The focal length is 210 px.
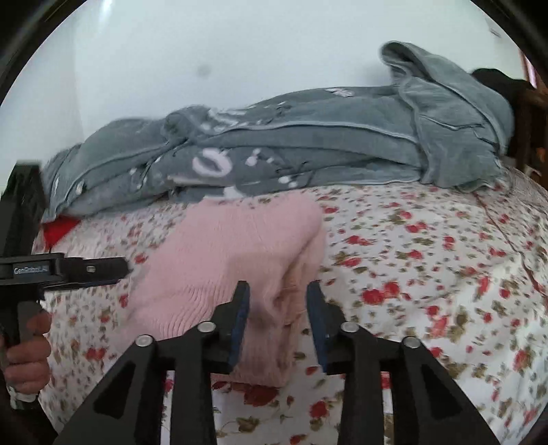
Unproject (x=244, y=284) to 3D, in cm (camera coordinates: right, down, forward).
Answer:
(-1.9, 2.9, 11.5)

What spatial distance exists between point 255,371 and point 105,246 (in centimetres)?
48.6

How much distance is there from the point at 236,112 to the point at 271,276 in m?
0.55

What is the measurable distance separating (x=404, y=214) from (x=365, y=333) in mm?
289

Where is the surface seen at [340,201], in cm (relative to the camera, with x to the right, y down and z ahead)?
(11.2, -5.7, 36.2)

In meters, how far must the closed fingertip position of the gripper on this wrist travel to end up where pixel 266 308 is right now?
0.02

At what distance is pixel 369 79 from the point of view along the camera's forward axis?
53.7 centimetres

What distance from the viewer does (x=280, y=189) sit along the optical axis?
1.412ft

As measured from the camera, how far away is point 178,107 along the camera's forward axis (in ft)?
2.23

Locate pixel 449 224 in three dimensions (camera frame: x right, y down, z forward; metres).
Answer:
(0.272, -0.014, 0.253)

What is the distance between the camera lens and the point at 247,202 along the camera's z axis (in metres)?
0.43

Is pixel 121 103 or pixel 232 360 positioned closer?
pixel 232 360

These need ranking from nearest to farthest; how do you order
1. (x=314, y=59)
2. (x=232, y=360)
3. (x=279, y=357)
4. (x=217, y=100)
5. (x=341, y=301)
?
(x=232, y=360), (x=279, y=357), (x=341, y=301), (x=314, y=59), (x=217, y=100)

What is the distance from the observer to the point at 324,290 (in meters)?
0.20

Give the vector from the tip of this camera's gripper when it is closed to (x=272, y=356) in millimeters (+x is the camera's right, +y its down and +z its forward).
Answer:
(-5, 49, -1)

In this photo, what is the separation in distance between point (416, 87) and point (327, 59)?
371 mm

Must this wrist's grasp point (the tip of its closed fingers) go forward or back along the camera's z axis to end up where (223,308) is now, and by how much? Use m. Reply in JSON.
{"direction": "back", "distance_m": 0.037}

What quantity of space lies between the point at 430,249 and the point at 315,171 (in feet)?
0.89

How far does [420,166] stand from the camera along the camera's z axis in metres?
0.36

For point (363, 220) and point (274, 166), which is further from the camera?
point (274, 166)

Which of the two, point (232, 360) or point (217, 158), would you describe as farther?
point (217, 158)

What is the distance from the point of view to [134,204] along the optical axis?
21.21 inches

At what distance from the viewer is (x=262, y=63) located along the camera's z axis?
1.839 ft

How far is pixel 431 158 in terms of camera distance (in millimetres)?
327

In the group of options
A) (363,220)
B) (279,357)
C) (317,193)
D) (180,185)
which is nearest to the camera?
(279,357)

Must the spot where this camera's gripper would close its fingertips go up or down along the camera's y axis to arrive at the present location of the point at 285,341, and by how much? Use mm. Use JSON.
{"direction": "down", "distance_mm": 49}

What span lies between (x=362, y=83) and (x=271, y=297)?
75.4cm
